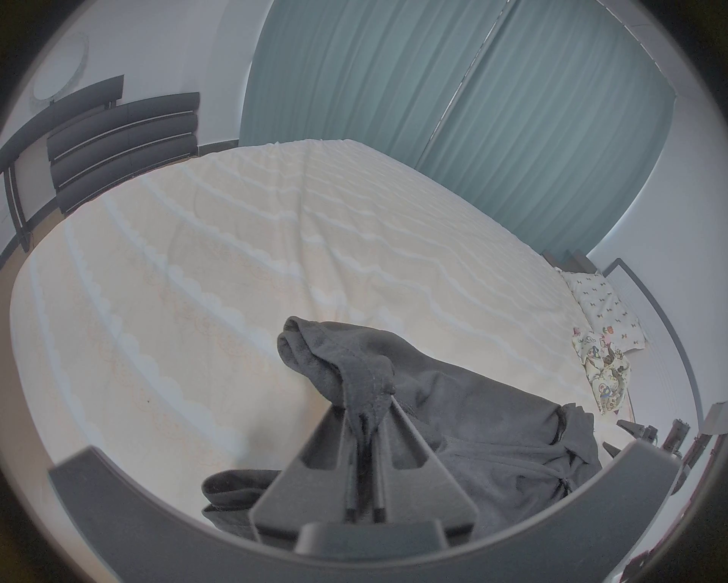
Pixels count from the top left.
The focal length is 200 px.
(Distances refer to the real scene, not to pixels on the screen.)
Q1. what is distance between the spot at pixel <236, 140> and the spot at pixel <323, 207>
Round it.
A1. About 205 centimetres

Q2. Estimate the distance that separates the spot at pixel <254, 136> and the spot at pixel <490, 202>. Round it.
A2. About 210 centimetres

Q3. Say the depth of the spot at pixel <254, 136>. Round it.
A3. About 139 centimetres

Q4. How far does the spot at pixel <490, 202> lie from the point of view of this shot? Round it.
A4. About 122 centimetres

Q5. Straight-line distance, the spot at pixel <510, 262> to the spot at pixel <363, 141>? Round it.
A5. About 130 centimetres

Q6. i need the depth for the spot at pixel <236, 140>
Round it.
A6. About 140 centimetres

